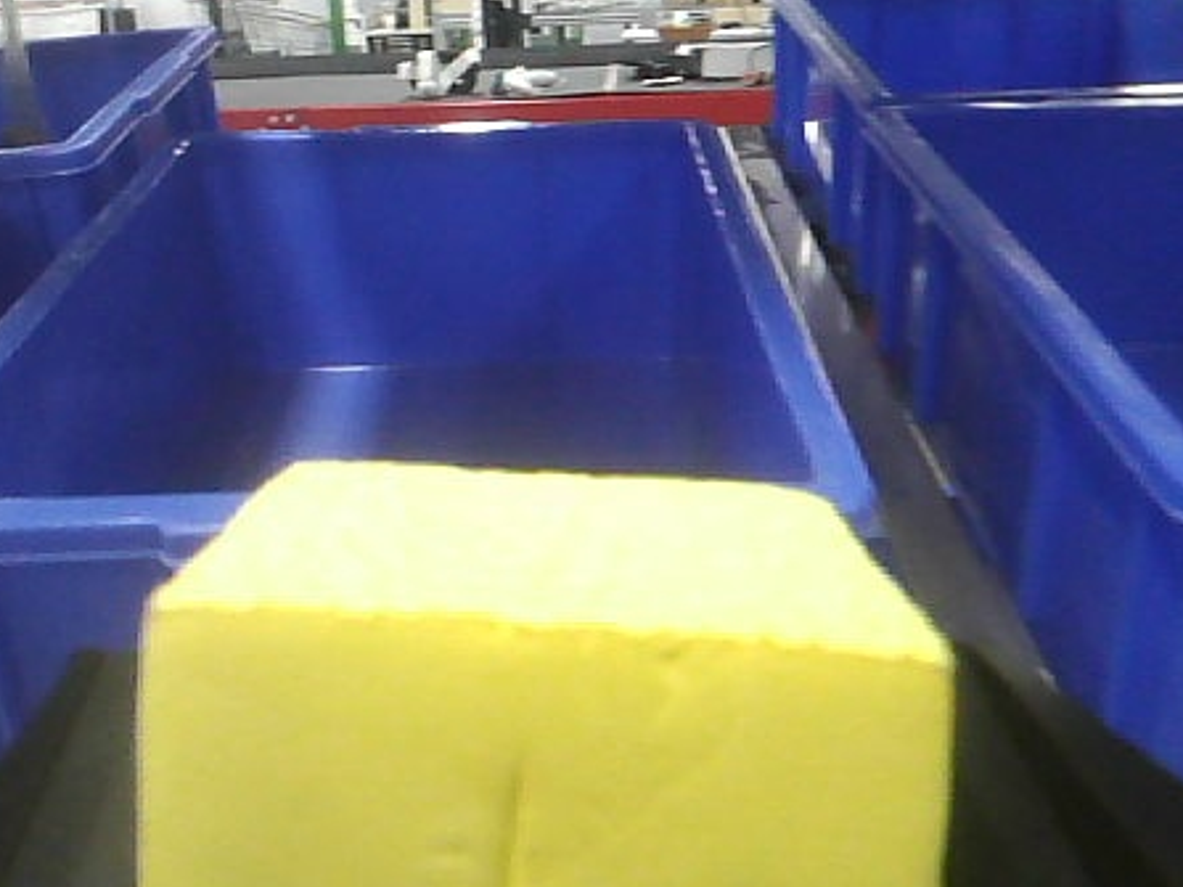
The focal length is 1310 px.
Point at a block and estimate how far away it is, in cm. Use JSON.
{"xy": [535, 689], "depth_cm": 7.5}
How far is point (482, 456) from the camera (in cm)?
78.1
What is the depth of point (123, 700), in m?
0.101
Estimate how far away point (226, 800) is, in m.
0.077
